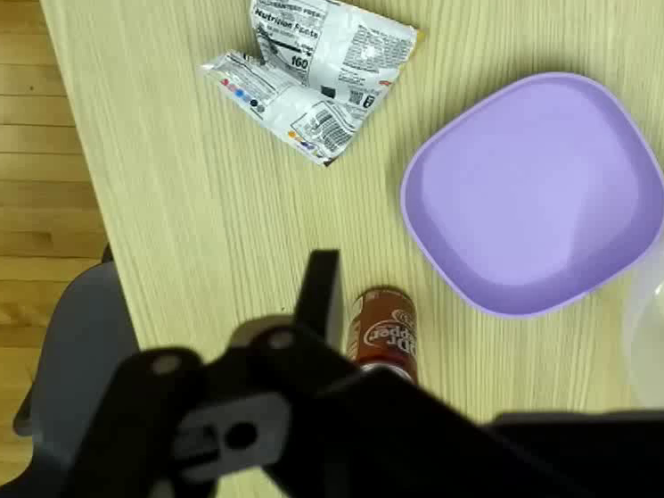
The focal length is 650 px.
Set the gripper width for the shallow purple plate near column 533, row 186: how wide is it (inches)? No need to be exact. Tell me briefly.
roughly 7 inches
Actual length of the silver chip bag near column 335, row 44, please. Measure in inches. No need to be exact. Tell me briefly.
About 4 inches, I think.
Would the silver chip bag near column 335, row 44 go between two walls 2 inches apart?
no
How far back from the lens is the silver chip bag near column 335, row 44 (inches)? No need to be exact. Tell me briefly.
The camera is 18 inches from the silver chip bag near column 335, row 44.
